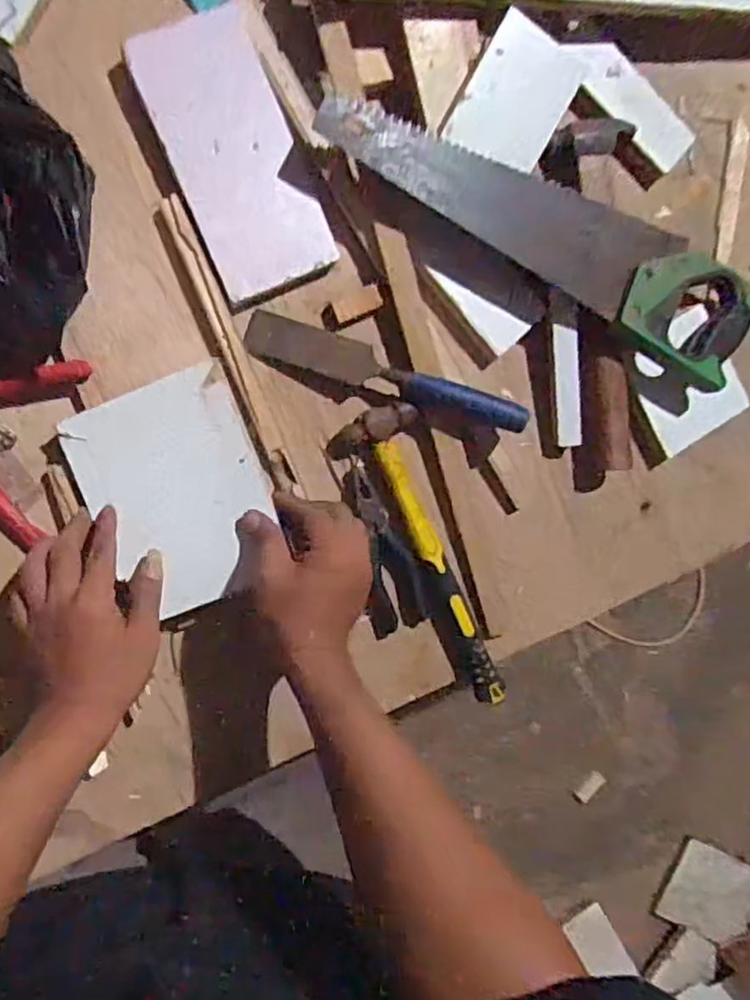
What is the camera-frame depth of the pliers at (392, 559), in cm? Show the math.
Edge pixels: (354, 457), (393, 632)
Actual size across the line of sight ~ 16.4 cm
Size in the image = sqrt((393 - 354)**2 + (632 - 457)**2) = 179 px
Focal length ~ 670 px
Distance from the camera = focal length * actual size / size in the image = 670 * 16.4 / 179 = 61.4 cm
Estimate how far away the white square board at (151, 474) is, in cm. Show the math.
Edge pixels: (133, 390), (222, 599)
Actual size across the line of sight ~ 18.2 cm
Size in the image = sqrt((222 - 133)**2 + (599 - 390)**2) = 227 px
Distance from the camera = focal length * actual size / size in the image = 670 * 18.2 / 227 = 53.7 cm
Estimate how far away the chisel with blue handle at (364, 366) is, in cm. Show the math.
Edge pixels: (246, 329), (529, 422)
Actual size across the line of sight ~ 25.4 cm
Size in the image = sqrt((529 - 246)**2 + (422 - 329)**2) = 298 px
Distance from the camera = focal length * actual size / size in the image = 670 * 25.4 / 298 = 57.1 cm
